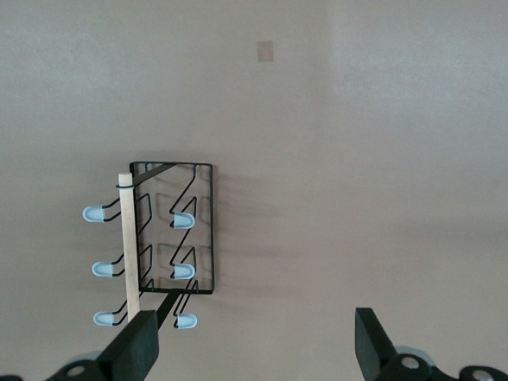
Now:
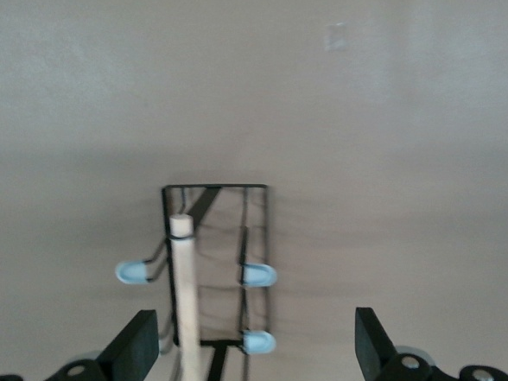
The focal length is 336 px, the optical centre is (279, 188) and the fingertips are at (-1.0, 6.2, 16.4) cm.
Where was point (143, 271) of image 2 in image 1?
[102, 214]
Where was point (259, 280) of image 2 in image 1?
[185, 224]
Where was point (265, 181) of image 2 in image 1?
[211, 161]
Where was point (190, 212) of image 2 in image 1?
[141, 176]
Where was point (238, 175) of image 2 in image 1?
[189, 156]
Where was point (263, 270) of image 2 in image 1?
[188, 217]
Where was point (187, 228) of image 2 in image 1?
[129, 180]
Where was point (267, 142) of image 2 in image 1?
[212, 131]
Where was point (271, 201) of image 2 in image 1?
[215, 177]
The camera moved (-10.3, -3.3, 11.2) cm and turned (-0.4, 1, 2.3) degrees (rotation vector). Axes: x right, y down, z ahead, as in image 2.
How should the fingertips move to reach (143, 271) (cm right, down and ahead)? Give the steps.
In image 1: (102, 214)
Lens distortion: small
Corrected for the turn = (102, 214) rotated by (0.4, -1, -2.3) degrees = (96, 219)
Parallax in y = 219 − 271 = -52 px
Pixels from centre = 219 − 188 = 31 px
Depth = (focal length × move down − pixels from centre × move ahead) ÷ parallax = (336 × (-3.3) − 31 × 11.2) ÷ (-52) = (-1108.8 − 347.2) ÷ (-52) = -1456 ÷ (-52) = 28.0 cm
Right of the camera = (x − centre x) × depth ÷ focal length = (143 − 279) × 28.0 ÷ 336 = -11.3 cm
Down from the camera = (y − centre y) × depth ÷ focal length = (271 − 188) × 28.0 ÷ 336 = 6.9 cm
Offset = (right, down, depth) − fingertips = (-11.3, 6.9, 28.0) − (-1.0, 6.2, 16.4) = (-10.3, 0.7, 11.6) cm
Would closing now pinch that exact spot? no
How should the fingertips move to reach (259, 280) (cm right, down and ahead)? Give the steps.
In image 1: (185, 224)
Lens distortion: small
Corrected for the turn = (185, 224) rotated by (0.4, -1, -2.3) degrees = (180, 226)
Parallax in x = 180 − 259 = -79 px
Pixels from centre = 180 − 279 = -99 px
Depth = (focal length × move right − pixels from centre × move ahead) ÷ parallax = (336 × (-10.3) − (-99) × 11.2) ÷ (-79) = (-3460.8 − (-1108.8)) ÷ (-79) = -2352 ÷ (-79) = 29.8 cm
Right of the camera = (x − centre x) × depth ÷ focal length = (259 − 279) × 29.8 ÷ 336 = -1.8 cm
Down from the camera = (y − centre y) × depth ÷ focal length = (280 − 188) × 29.8 ÷ 336 = 8.2 cm
Offset = (right, down, depth) − fingertips = (-1.8, 8.2, 29.8) − (-1.0, 6.2, 16.4) = (-0.8, 2.0, 13.4) cm
Would closing now pinch that exact spot? no
